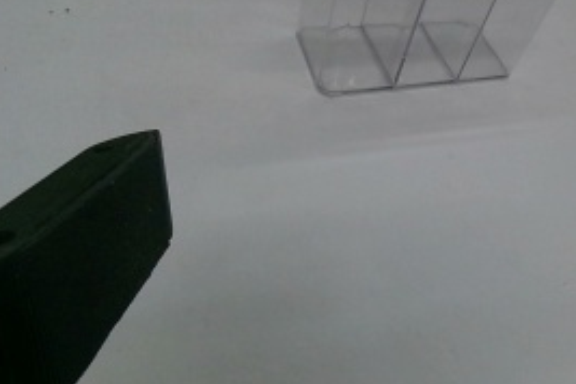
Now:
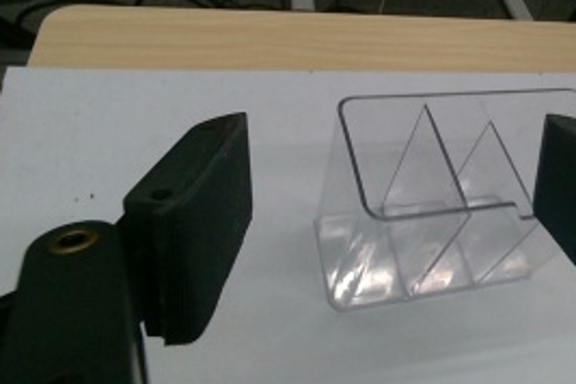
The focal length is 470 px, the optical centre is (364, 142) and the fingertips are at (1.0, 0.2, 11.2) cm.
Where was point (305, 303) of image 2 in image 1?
[293, 90]
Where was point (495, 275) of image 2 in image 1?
[474, 71]
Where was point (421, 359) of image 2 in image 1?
[412, 132]
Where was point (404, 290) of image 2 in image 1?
[389, 81]
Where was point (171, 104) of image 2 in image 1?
out of view
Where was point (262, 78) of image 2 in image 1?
out of view
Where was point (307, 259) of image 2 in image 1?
[292, 60]
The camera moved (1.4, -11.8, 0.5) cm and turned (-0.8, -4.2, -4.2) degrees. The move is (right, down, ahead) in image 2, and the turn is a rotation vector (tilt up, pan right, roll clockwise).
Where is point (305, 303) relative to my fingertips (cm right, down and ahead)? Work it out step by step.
Match in image 1: (293, 90)
Lens distortion: small
Without the rotation = (293, 90) rotated by (0.8, 4.2, 4.2) degrees = (332, 80)
Disparity in y = 80 - 303 = -223 px
Pixels from centre = 80 - 142 = -62 px
Depth = (focal length × move down - pixels from centre × move ahead) / disparity = (470 × (-11.8) - (-62) × 0.5) / (-223) = (-5546 - (-31)) / (-223) = -5515 / (-223) = 24.7 cm
Right of the camera = (x - centre x) × depth / focal length = (305 - 364) × 24.7 / 470 = -3.1 cm
Down from the camera = (y - centre y) × depth / focal length = (303 - 142) × 24.7 / 470 = 8.5 cm
Offset = (right, down, depth) - fingertips = (-3.1, 8.5, 24.7) - (1.0, 0.2, 11.2) = (-4.1, 8.3, 13.5) cm
Between the fingers? no
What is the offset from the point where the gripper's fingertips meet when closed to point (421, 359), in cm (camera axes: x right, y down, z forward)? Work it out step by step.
Match in image 1: (412, 132)
Lens distortion: small
Without the rotation = (412, 132) rotated by (0.8, 4.2, 4.2) degrees = (448, 130)
Disparity in y = 130 - 359 = -229 px
Pixels from centre = 130 - 142 = -12 px
Depth = (focal length × move down - pixels from centre × move ahead) / disparity = (470 × (-11.8) - (-12) × 0.5) / (-229) = (-5546 - (-6)) / (-229) = -5540 / (-229) = 24.2 cm
Right of the camera = (x - centre x) × depth / focal length = (421 - 364) × 24.2 / 470 = 2.9 cm
Down from the camera = (y - centre y) × depth / focal length = (359 - 142) × 24.2 / 470 = 11.2 cm
Offset = (right, down, depth) - fingertips = (2.9, 11.2, 24.2) - (1.0, 0.2, 11.2) = (1.9, 11.0, 13.0) cm
Between the fingers? no
